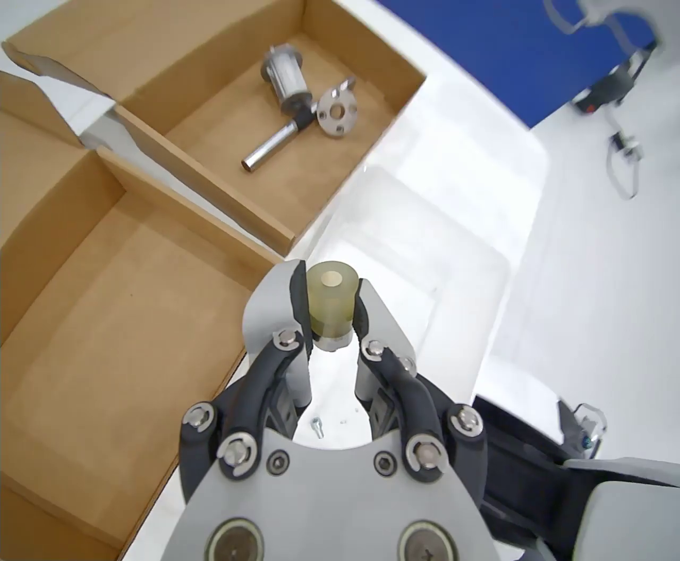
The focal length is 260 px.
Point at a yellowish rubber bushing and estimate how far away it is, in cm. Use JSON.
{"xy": [331, 313], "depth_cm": 12.1}
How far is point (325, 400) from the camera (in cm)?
29.1
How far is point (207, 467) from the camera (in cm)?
6.2
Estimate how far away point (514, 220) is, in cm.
42.5
